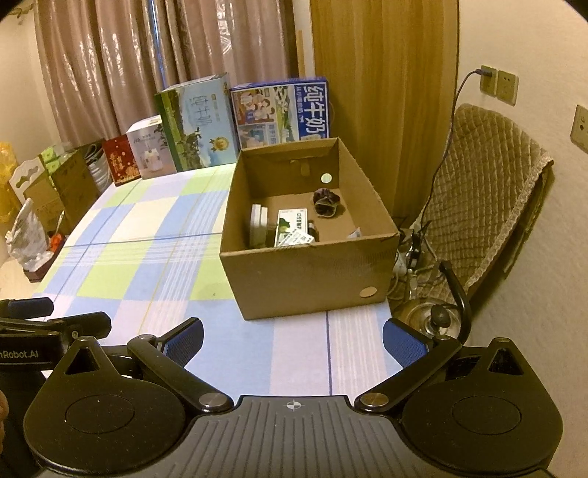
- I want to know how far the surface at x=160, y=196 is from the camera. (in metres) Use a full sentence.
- The surface at x=160, y=196 lies at roughly 0.713 m from the camera.
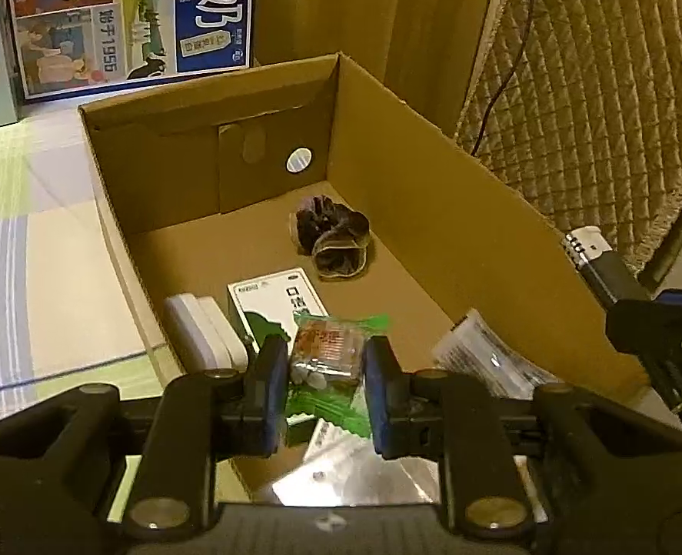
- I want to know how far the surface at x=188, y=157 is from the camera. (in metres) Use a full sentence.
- The surface at x=188, y=157 lies at roughly 0.428 m from the camera.
